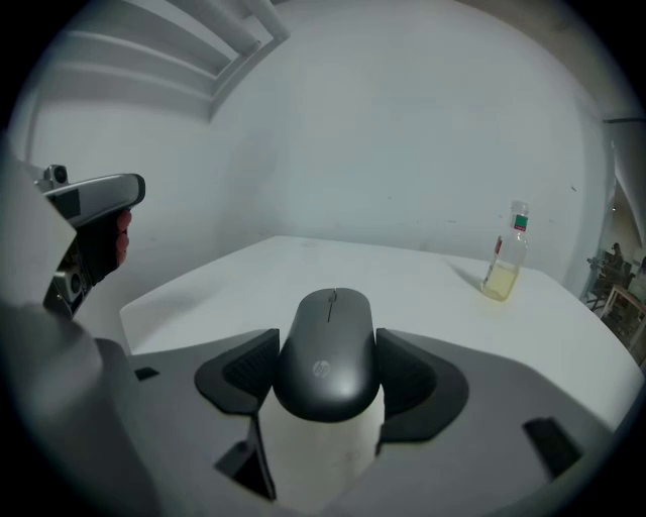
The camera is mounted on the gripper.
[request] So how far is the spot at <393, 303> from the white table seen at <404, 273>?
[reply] 12.8 cm.
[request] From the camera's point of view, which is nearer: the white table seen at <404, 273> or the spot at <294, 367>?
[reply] The spot at <294, 367>.
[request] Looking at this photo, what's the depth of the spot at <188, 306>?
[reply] 21.8 cm.
